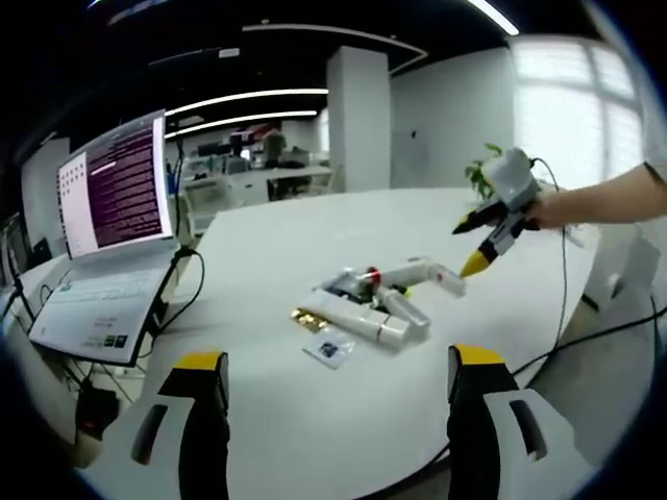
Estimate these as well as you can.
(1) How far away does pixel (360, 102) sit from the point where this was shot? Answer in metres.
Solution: 2.54 meters
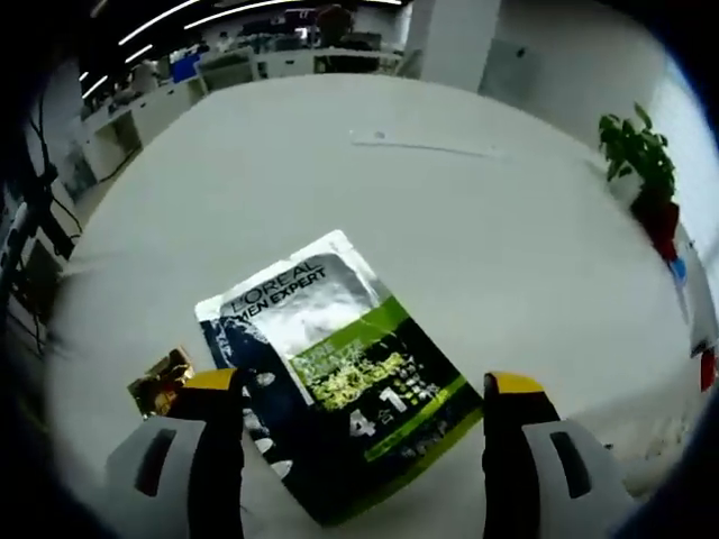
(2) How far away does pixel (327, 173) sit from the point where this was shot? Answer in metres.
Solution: 0.23 meters
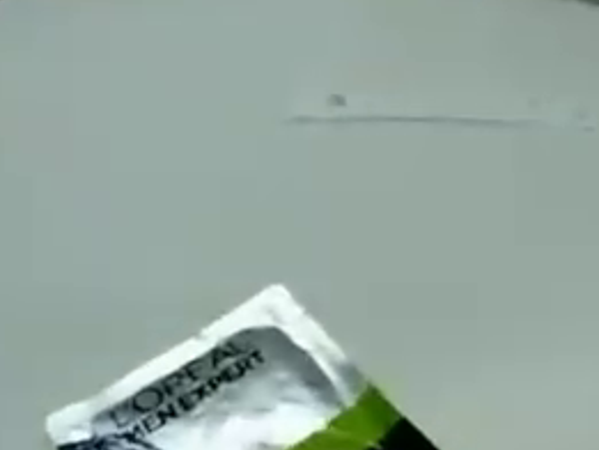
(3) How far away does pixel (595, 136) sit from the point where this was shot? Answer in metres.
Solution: 0.37 meters
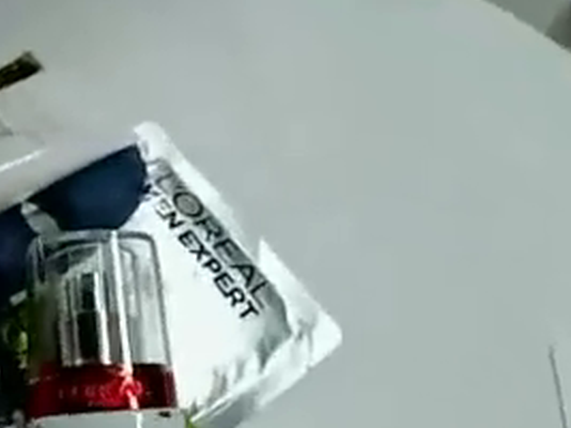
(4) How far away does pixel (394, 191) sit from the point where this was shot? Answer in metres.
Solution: 0.23 meters
